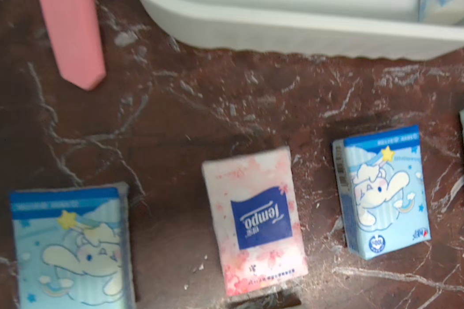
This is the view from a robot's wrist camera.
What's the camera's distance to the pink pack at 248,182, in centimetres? 16.8 cm from the camera.
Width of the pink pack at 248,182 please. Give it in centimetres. That'd be about 5.0 cm.
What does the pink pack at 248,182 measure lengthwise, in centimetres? It's about 7.3 cm long.
